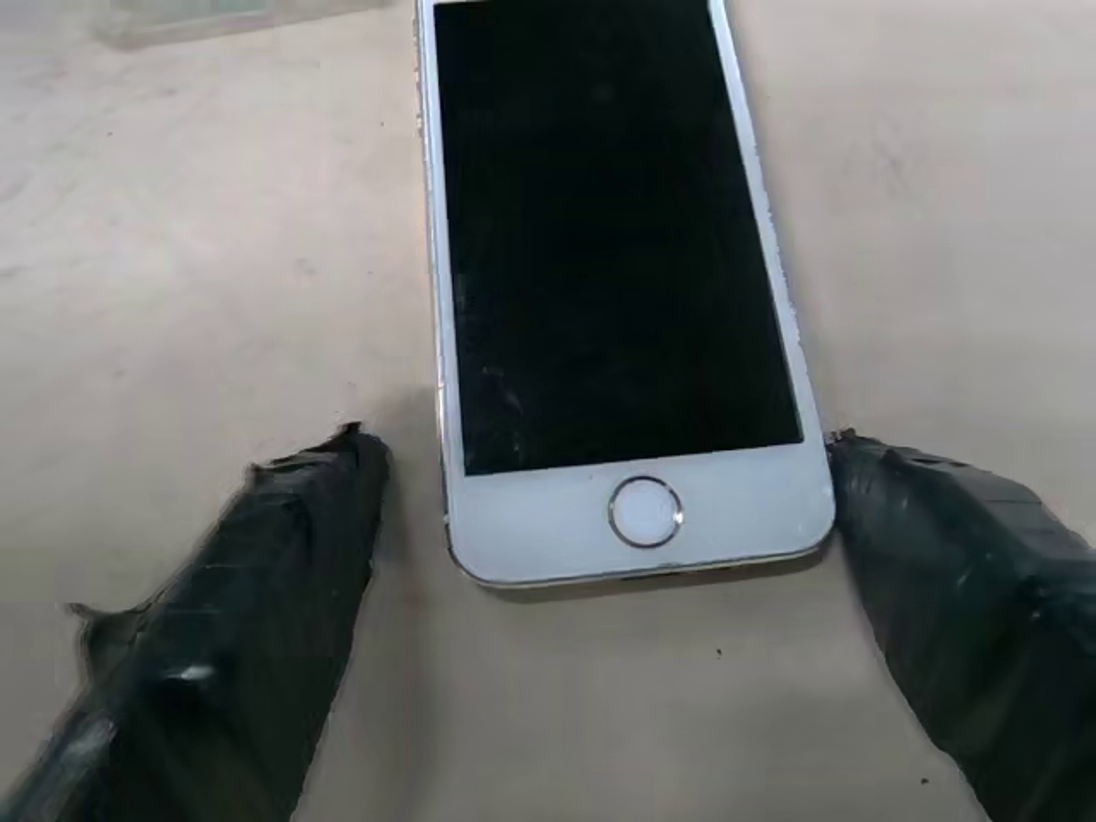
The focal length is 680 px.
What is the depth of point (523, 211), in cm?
10.4
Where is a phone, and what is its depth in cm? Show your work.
Pixel: (629, 418)
Edge pixels: (436, 296), (779, 268)
Span in pixels = √((779 − 436)² + (296 − 268)²) = 344 px
Actual span ≈ 5.1 cm
Depth = focal length × actual span ÷ span in pixels = 680 × 5.1 ÷ 344 = 10.1 cm
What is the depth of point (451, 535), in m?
0.088
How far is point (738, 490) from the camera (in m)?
0.089
